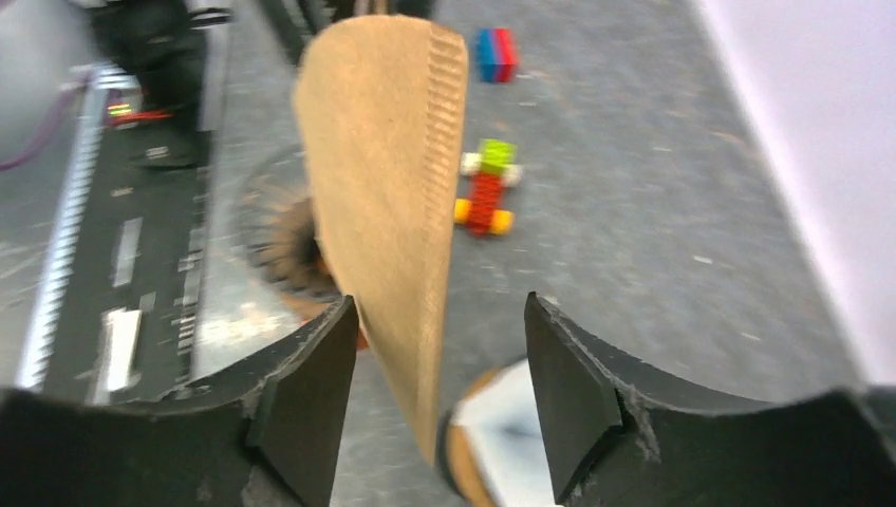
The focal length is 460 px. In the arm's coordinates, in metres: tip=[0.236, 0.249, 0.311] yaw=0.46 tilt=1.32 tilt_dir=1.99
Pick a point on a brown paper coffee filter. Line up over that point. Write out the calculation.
Brown paper coffee filter: at (396, 261)
Going straight down, the gripper lands at: (391, 408)
Gap right in the picture ≈ -0.017 m
Gap up in the picture ≈ -0.003 m
Picture right, in the arm's axes = (cos(yaw), sin(yaw)) = (cos(0.46), sin(0.46)) = (0.896, 0.444)
Picture up, in the arm's axes = (-sin(yaw), cos(yaw)) = (-0.444, 0.896)
Move = gap right × picture right + gap up × picture up = -0.017 × (0.896, 0.444) + (-0.003) × (-0.444, 0.896) = (-0.014, -0.010) m
Goal = tip + move = (0.236, 0.249) + (-0.014, -0.010) = (0.222, 0.239) m
Length of the move = √((-0.014)² + (-0.010)²) = 0.017 m
Lined up already (within 0.02 m)? 0.017 < 0.02, so yes
